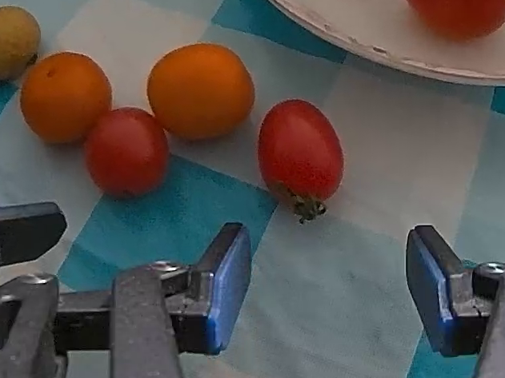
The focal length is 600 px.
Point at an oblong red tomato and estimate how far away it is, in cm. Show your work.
Location: (300, 151)
Endpoints: (262, 118), (335, 191)
Size in the image = sqrt((335 - 262)^2 + (191 - 118)^2) = 103 px
Real size: about 3.2 cm
Distance = focal length * real size / size in the image = 600 * 3.2 / 103 = 18.6 cm
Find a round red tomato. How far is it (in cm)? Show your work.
Location: (126, 149)
Endpoints: (121, 107), (132, 197)
Size in the image = sqrt((132 - 121)^2 + (197 - 107)^2) = 91 px
Real size: about 2.8 cm
Distance = focal length * real size / size in the image = 600 * 2.8 / 91 = 18.5 cm
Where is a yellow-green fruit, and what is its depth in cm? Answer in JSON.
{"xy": [4, 41], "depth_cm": 19.7}
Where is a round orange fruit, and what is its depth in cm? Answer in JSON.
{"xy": [66, 97], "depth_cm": 18.2}
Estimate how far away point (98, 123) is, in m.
0.182
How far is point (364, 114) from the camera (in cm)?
20.8
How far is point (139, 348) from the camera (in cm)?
7.1
